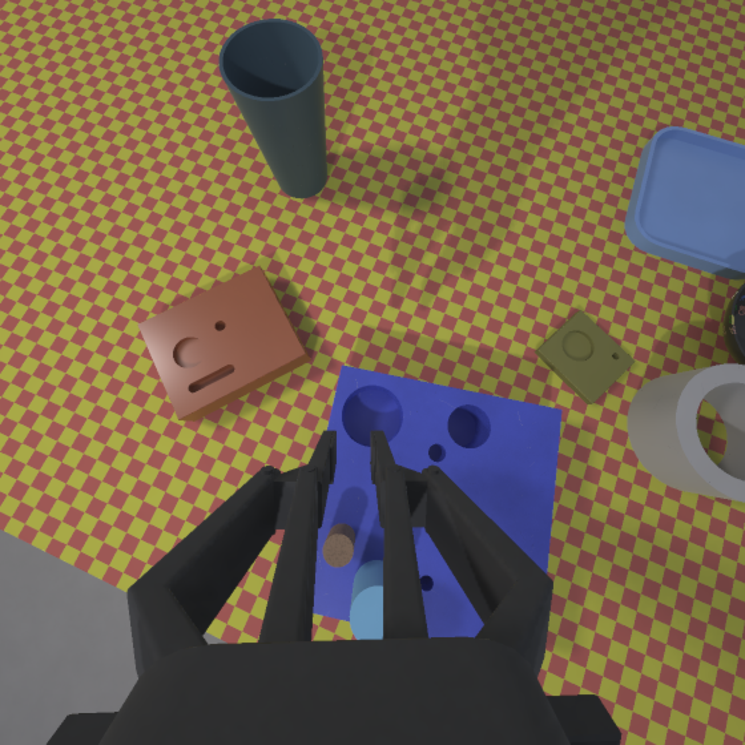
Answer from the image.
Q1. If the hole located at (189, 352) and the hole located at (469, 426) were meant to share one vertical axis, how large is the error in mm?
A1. 245 mm

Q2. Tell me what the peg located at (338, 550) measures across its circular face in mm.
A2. 20 mm

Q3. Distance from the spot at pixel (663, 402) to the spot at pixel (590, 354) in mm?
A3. 67 mm

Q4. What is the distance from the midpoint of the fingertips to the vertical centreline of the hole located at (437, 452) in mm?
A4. 61 mm

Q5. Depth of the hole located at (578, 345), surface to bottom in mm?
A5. 5 mm

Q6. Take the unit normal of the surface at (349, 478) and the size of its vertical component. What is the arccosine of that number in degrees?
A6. 0°

